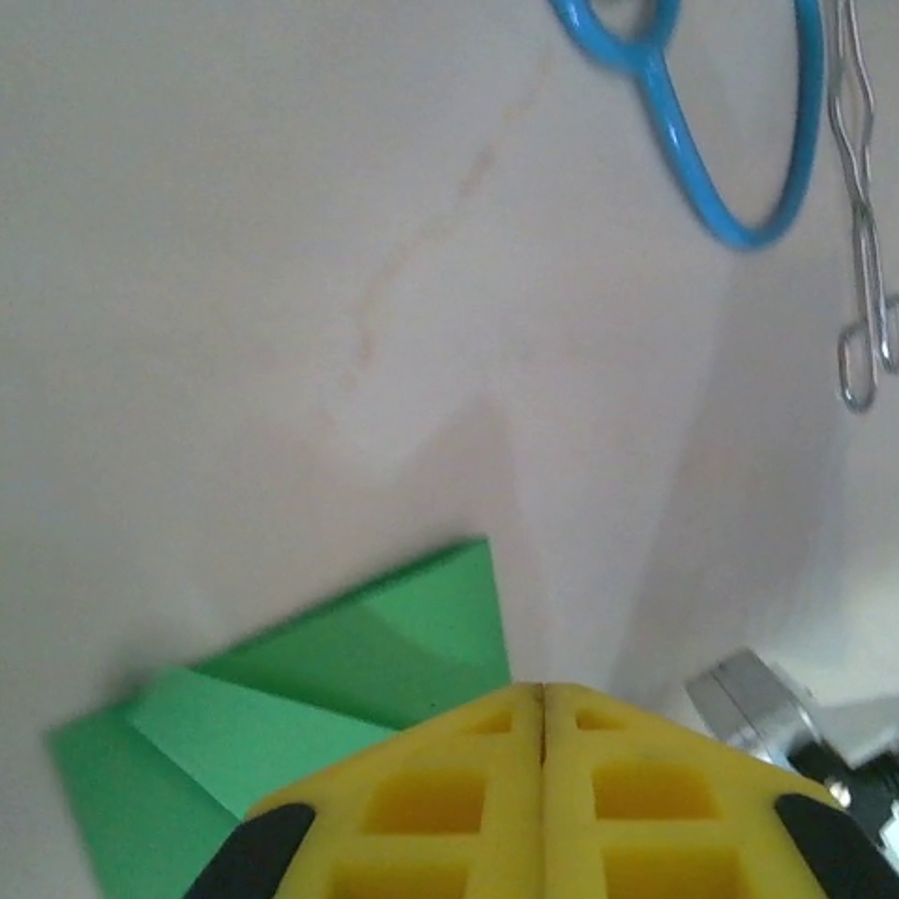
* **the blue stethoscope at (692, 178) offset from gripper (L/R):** 52 millimetres right
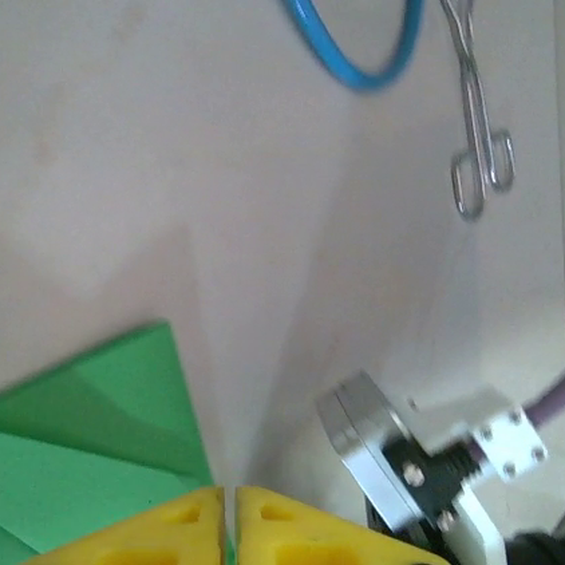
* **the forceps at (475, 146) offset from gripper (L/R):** 177 millimetres right
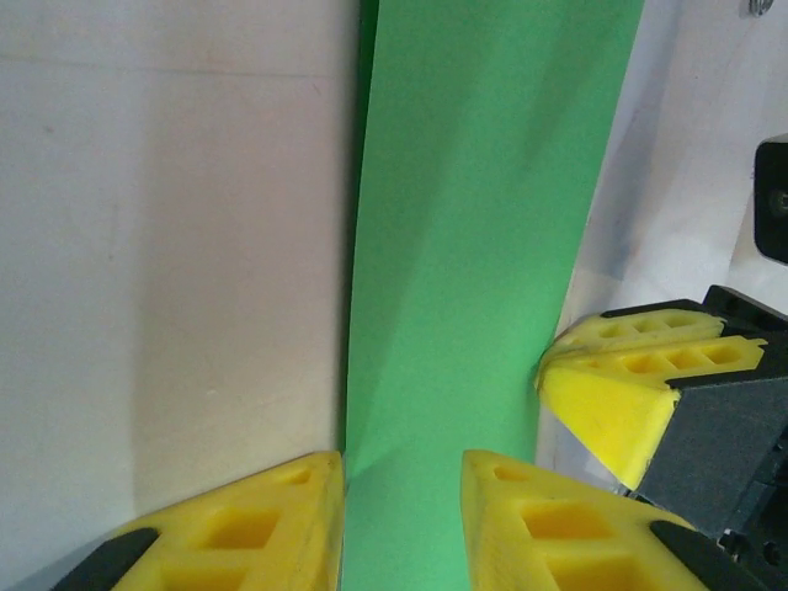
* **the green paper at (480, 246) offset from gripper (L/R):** 19 millimetres right
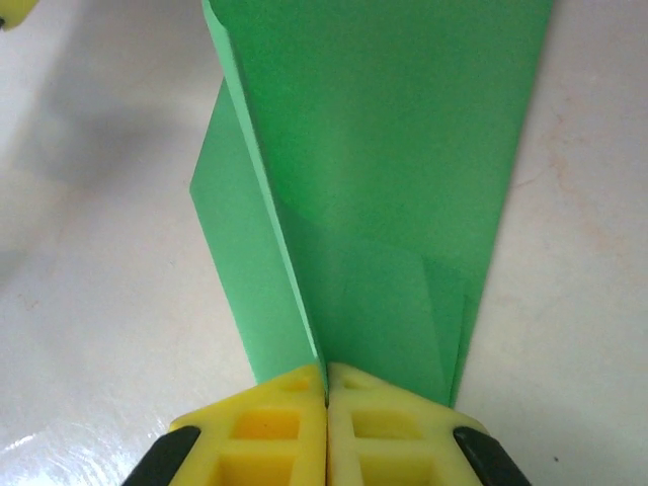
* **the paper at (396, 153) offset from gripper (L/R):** 16 millimetres right
